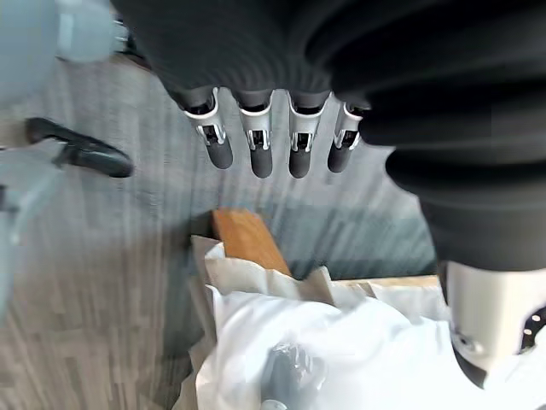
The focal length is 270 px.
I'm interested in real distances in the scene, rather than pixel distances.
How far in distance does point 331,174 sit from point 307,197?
3.39 inches

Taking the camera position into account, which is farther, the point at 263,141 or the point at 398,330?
the point at 398,330

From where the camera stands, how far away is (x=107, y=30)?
0.315 m

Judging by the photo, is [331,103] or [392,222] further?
[392,222]

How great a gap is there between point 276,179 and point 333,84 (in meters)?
0.581

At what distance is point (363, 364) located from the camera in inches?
13.52

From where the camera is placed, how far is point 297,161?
0.549ft

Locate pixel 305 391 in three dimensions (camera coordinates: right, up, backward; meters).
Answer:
(0.031, -0.206, -0.322)

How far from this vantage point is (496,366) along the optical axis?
78 millimetres

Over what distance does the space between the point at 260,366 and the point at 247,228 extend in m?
0.338

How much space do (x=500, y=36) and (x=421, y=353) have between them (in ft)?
1.485

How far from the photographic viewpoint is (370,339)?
35.9 centimetres

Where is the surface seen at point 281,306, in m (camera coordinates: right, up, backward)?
(0.001, -0.117, -0.363)

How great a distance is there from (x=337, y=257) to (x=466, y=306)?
32.30 inches

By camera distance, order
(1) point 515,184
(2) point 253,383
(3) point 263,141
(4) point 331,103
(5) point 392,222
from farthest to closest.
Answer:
(5) point 392,222
(4) point 331,103
(2) point 253,383
(3) point 263,141
(1) point 515,184

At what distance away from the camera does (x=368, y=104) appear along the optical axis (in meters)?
0.069

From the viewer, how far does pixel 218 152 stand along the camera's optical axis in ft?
0.506

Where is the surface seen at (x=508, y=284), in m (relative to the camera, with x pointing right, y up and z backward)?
(0.058, -0.016, -0.068)

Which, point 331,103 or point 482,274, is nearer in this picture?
point 482,274

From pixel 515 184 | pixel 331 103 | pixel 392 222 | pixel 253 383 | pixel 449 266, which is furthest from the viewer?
pixel 392 222

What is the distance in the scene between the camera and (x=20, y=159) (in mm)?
325

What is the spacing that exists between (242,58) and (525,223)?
0.079 metres

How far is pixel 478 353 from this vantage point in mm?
80
